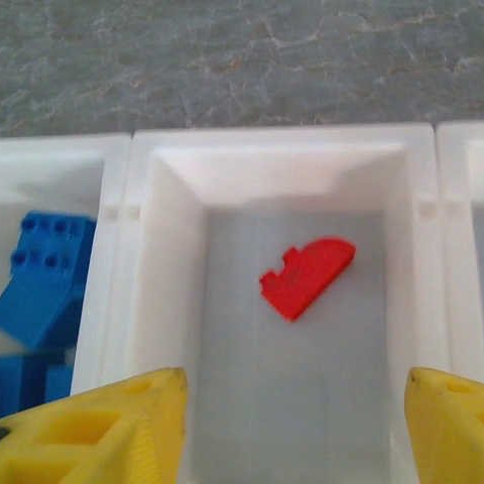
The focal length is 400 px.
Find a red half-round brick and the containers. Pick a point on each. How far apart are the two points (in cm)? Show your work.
Red half-round brick: pixel (309, 275), depth ≈ 18.5 cm
Containers: pixel (428, 212), depth ≈ 14.1 cm
Offset across the image ≈ 4.9 cm
Depth offset = 18.5 - 14.1 = 4.4 cm
Straight-line distance = sqrt(offset across the image^2 + depth offset^2) = sqrt(4.9^2 + 4.4^2) = 6.6 cm
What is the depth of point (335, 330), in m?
0.209
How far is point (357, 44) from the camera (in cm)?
25.5
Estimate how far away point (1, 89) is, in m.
0.273
